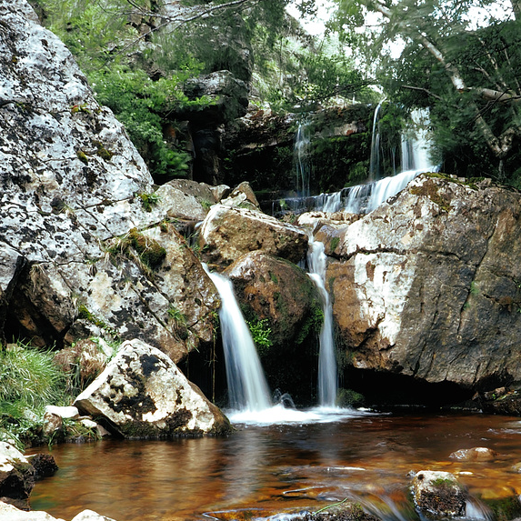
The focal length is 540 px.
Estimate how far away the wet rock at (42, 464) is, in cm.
444.1
